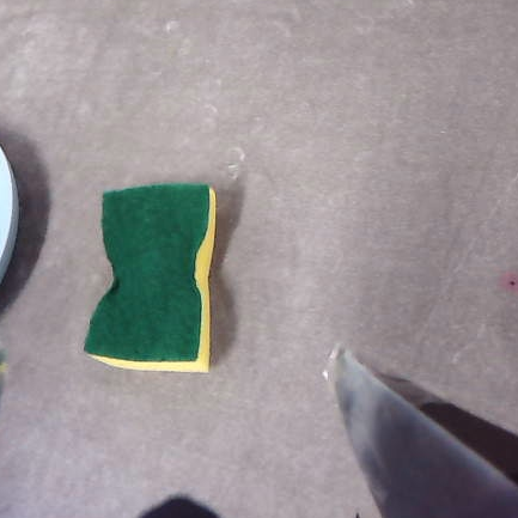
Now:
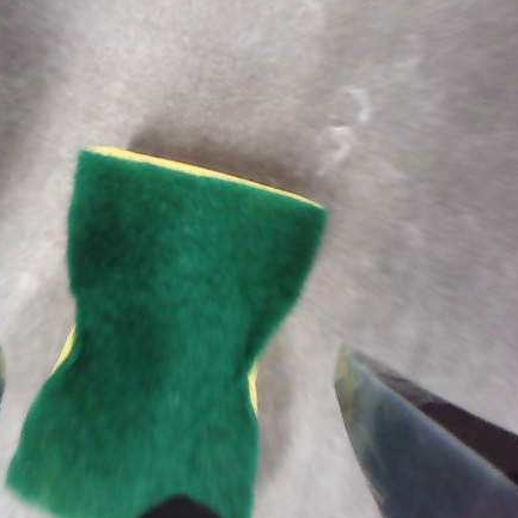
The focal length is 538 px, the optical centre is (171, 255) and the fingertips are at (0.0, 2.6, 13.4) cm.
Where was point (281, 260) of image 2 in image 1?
[192, 211]
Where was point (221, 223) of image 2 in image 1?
[162, 201]
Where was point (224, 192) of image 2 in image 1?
[160, 188]
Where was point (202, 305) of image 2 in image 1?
[160, 239]
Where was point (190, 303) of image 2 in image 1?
[153, 237]
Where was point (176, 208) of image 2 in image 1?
[141, 200]
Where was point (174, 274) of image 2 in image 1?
[144, 226]
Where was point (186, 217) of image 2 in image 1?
[146, 202]
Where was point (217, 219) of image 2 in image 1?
[159, 199]
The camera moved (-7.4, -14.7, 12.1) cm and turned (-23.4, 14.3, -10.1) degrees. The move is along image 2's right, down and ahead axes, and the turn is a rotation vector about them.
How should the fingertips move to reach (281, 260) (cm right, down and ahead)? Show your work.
Match in image 1: (192, 211)
Lens distortion: small
Without the rotation = (192, 211) rotated by (23.4, -14.3, 10.1) degrees = (79, -43)
Disparity in y = -43 - 260 = -303 px
Pixels from centre = -43 - 255 = -298 px
Depth = (focal length * move down - pixels from centre * move ahead) / disparity = (538 * (-14.7) - (-298) * 12.1) / (-303) = (-7908.6 - (-3605.8)) / (-303) = -4302.8 / (-303) = 14.2 cm
Right of the camera = (x - centre x) * depth / focal length = (281 - 171) * 14.2 / 538 = 2.9 cm
Down from the camera = (y - centre y) * depth / focal length = (260 - 255) * 14.2 / 538 = 0.1 cm
From the fingertips = (right, down, depth) - fingertips = (2.9, 0.1, 14.2) - (0.0, 2.6, 13.4) = (2.9, -2.5, 0.8) cm
If I closed now, would that point be between the fingertips? no
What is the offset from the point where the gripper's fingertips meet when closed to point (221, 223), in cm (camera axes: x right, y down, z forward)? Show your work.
Match in image 1: (162, 201)
Lens distortion: small
Without the rotation = (162, 201) rotated by (23.4, -14.3, 10.1) degrees = (45, -66)
Disparity in y = -66 - 223 = -289 px
Pixels from centre = -66 - 255 = -321 px
Depth = (focal length * move down - pixels from centre * move ahead) / disparity = (538 * (-14.7) - (-321) * 12.1) / (-289) = (-7908.6 - (-3884.1)) / (-289) = -4024.5 / (-289) = 13.9 cm
Right of the camera = (x - centre x) * depth / focal length = (221 - 171) * 13.9 / 538 = 1.3 cm
Down from the camera = (y - centre y) * depth / focal length = (223 - 255) * 13.9 / 538 = -0.8 cm
From the fingertips = (right, down, depth) - fingertips = (1.3, -0.8, 13.9) - (0.0, 2.6, 13.4) = (1.3, -3.4, 0.5) cm
If I closed now, would that point be between the fingertips? no
